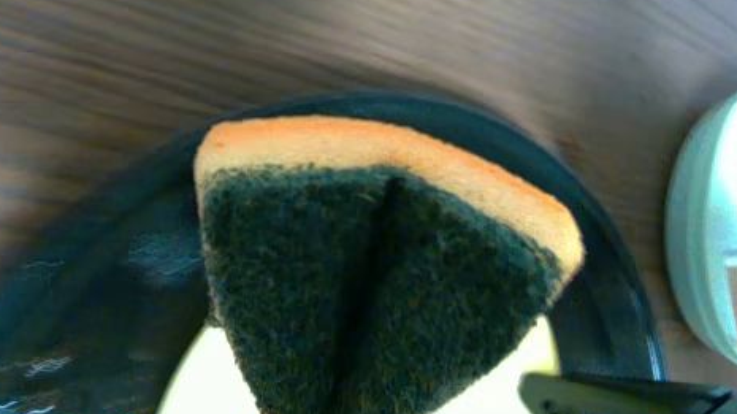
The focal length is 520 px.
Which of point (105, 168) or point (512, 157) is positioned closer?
point (105, 168)

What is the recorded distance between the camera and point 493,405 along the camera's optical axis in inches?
9.62

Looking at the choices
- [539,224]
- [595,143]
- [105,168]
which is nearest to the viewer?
[539,224]

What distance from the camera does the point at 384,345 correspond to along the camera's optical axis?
7.3 centimetres

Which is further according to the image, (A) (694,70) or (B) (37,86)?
(A) (694,70)

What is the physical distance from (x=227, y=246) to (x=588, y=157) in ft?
0.881

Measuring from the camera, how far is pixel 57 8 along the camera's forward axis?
162 mm

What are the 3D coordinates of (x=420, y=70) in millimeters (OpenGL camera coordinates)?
(23, 61, -237)

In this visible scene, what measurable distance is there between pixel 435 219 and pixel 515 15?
22.9 centimetres

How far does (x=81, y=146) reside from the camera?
0.165 metres

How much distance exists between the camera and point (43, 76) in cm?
16.0

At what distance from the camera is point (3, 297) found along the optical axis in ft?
0.473

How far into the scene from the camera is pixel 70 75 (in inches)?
6.45

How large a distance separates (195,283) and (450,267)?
13.3cm

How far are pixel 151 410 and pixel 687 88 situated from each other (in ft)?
1.177

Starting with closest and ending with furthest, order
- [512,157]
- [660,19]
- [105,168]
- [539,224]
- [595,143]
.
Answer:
1. [539,224]
2. [105,168]
3. [512,157]
4. [595,143]
5. [660,19]

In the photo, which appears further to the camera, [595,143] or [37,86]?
[595,143]

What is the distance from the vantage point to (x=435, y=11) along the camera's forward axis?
241mm

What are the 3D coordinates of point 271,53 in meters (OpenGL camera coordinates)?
(-0.038, 0.059, -0.200)

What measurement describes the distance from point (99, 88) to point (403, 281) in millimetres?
144

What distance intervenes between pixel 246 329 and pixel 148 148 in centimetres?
12.7

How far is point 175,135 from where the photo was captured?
18.1 centimetres

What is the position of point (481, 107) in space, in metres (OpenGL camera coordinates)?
(0.054, 0.048, -0.255)
